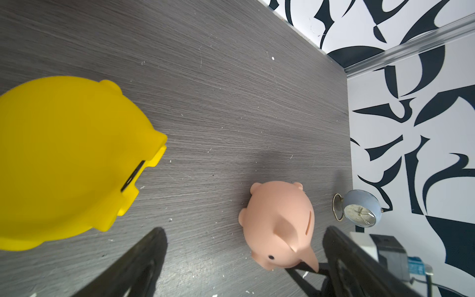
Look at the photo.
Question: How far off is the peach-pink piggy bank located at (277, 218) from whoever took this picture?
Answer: Approximately 220 millimeters.

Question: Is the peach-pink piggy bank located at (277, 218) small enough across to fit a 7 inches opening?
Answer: Yep.

